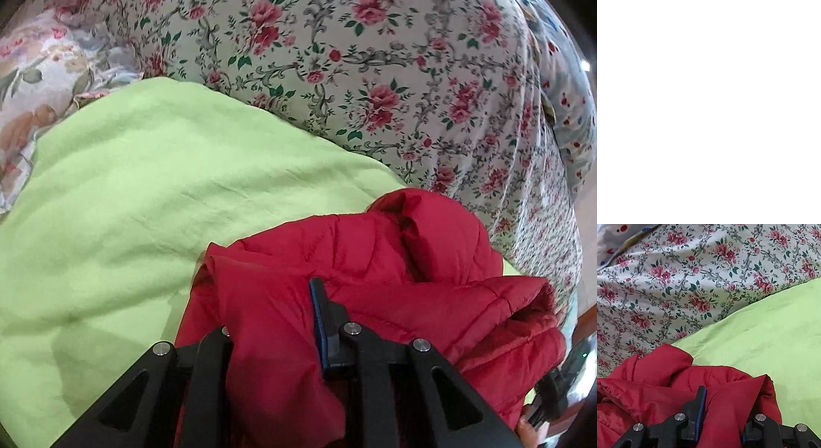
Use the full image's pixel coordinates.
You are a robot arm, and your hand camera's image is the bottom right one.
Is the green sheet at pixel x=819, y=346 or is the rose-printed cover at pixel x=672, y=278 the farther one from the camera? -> rose-printed cover
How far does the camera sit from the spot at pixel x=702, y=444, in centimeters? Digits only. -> 6.0
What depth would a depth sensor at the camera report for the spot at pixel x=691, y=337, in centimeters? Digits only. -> 32.2
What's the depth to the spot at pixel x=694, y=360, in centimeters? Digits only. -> 28.6
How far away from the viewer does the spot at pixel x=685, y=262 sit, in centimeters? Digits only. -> 27.5
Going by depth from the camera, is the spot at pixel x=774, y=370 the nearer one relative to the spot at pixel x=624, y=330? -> yes
